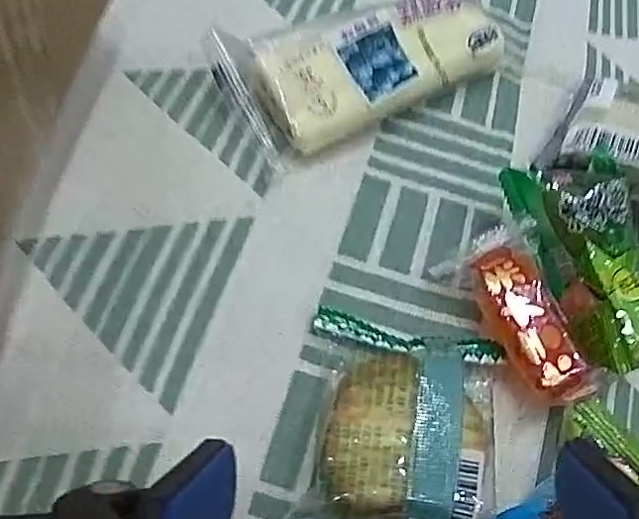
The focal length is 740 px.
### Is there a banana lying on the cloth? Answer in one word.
No

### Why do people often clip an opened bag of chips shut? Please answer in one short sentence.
It keeps air and moisture out so the chips stay crisp.

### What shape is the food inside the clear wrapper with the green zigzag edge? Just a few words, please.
Round and flat

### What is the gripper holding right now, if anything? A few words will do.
Nothing, it's empty

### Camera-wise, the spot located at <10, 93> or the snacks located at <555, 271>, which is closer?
The spot located at <10, 93>.

